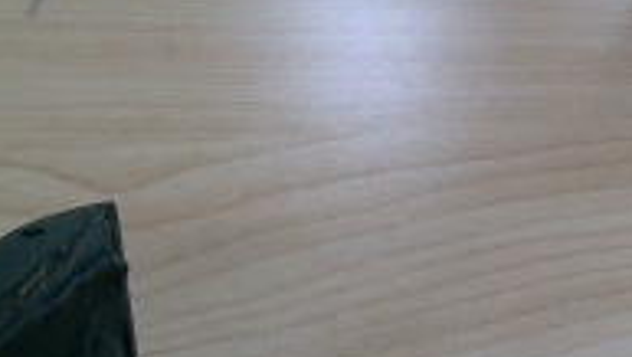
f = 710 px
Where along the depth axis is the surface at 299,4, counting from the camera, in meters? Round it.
The camera sees the surface at 299,4 at a depth of 0.22 m.
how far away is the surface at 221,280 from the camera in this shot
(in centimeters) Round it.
The camera sees the surface at 221,280 at a depth of 15 cm.
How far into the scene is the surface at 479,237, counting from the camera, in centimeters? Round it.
The camera is separated from the surface at 479,237 by 16 cm.
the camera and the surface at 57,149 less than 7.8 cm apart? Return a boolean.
False
